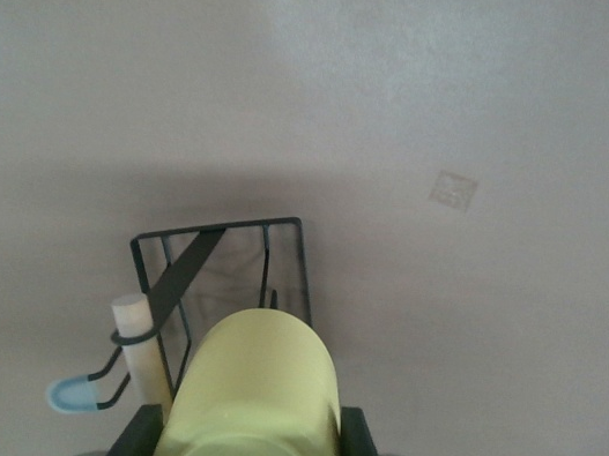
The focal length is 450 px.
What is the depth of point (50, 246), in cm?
35.8
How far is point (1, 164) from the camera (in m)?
0.339
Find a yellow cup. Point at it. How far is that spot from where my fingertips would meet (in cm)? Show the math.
Where the fingertips would meet: at (254, 427), depth ~ 16.4 cm
Yellow cup: at (247, 430), depth ~ 12.4 cm
Ahead = object depth - fingertip depth = 12.4 - 16.4 = -4.0 cm
Right of the fingertips ~ 0.1 cm
Down from the fingertips ~ -1.4 cm
Straight-line distance = sqrt(ahead**2 + right**2 + down**2) = sqrt((-4.0)**2 + 0.1**2 + (-1.4)**2) = 4.2 cm
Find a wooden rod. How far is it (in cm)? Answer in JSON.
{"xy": [142, 350], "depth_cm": 17.8}
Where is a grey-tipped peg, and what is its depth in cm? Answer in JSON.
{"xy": [72, 394], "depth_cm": 21.6}
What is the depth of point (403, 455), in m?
0.402
